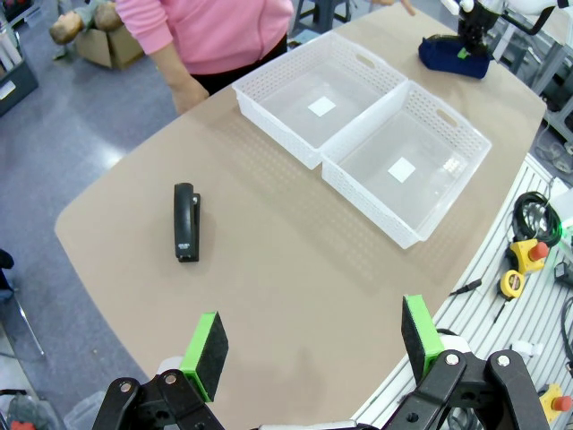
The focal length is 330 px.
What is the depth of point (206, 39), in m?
0.659
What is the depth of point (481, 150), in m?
0.561
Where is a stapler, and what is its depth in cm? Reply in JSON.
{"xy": [185, 222], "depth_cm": 47.0}
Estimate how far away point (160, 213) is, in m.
0.526
